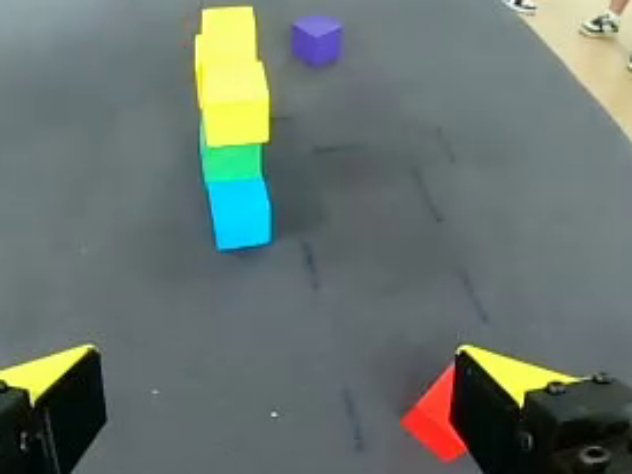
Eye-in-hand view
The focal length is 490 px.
The yellow cube at (237, 95) is roughly 1.2 inches across.
Between the small purple cube at (313, 33) and the yellow cube at (237, 95), the distance is 7.2 inches.
In the depth comparison of the small purple cube at (313, 33) and the yellow cube at (237, 95), the closer one is the yellow cube.
